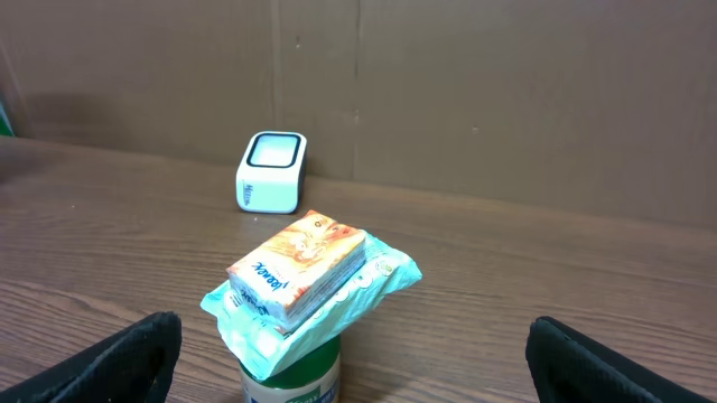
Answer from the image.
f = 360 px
[request] I need to point straight at the packet @ 267,347. How much left/right, how much up/down in inches?
[reply] left: 1.9 inches and down: 3.2 inches
[request] Please report the distance between the lens and the packet @ 267,347. In inches, please.
[reply] approximately 7.7 inches
